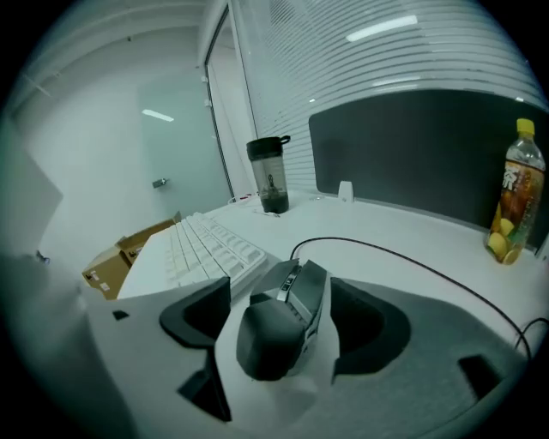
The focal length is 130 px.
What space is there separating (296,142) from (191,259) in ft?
1.591

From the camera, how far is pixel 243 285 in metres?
0.141

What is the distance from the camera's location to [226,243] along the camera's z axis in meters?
0.195

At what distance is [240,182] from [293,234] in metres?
1.707

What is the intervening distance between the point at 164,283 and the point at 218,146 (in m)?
1.600

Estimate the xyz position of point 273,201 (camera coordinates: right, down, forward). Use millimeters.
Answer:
(-6, -38, 348)

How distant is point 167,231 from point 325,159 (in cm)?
60.9

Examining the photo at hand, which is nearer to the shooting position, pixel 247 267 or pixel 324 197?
pixel 247 267

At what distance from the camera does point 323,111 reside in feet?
0.937

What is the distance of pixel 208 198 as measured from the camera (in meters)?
1.495

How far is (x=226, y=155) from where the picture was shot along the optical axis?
147.7cm

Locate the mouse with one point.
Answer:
[283, 321]

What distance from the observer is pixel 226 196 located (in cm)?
158.0

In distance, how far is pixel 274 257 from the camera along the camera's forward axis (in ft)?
0.634

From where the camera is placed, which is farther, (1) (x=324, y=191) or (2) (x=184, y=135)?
(2) (x=184, y=135)

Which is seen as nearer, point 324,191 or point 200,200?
point 324,191

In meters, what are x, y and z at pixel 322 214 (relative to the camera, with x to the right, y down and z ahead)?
(0.110, -0.001, 0.293)

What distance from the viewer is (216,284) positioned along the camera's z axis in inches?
2.66
